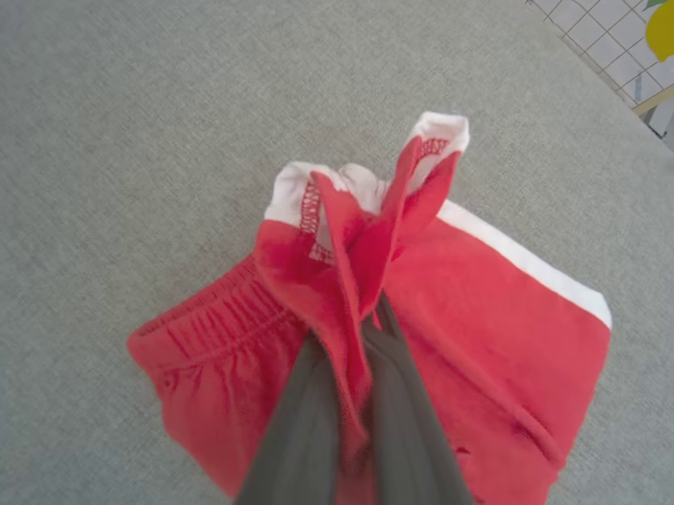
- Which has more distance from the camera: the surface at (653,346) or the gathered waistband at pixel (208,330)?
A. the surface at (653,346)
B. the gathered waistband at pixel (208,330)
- A
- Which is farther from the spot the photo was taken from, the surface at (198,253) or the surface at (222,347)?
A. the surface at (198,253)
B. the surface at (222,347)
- A
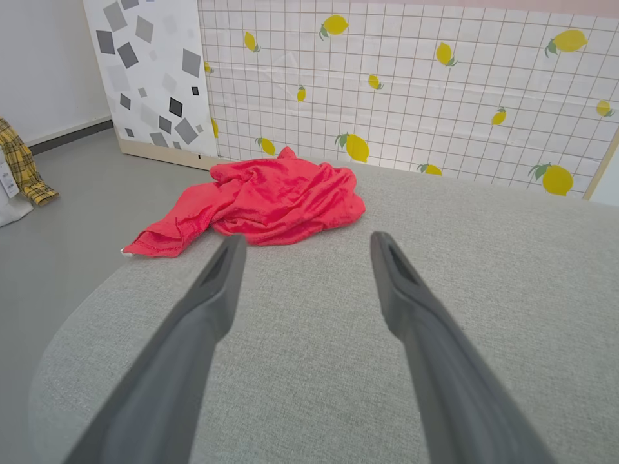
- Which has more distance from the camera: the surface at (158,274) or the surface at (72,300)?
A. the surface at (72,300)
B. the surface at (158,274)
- A
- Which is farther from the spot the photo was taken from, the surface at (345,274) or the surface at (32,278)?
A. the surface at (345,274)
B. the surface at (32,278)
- B
